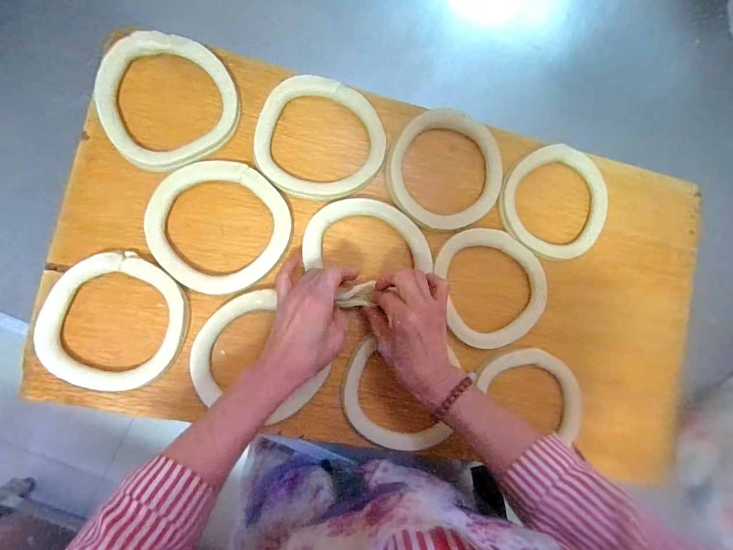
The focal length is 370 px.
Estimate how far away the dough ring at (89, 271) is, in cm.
39.5
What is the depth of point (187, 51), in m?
0.401
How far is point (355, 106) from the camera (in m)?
0.434
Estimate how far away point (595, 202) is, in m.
0.466
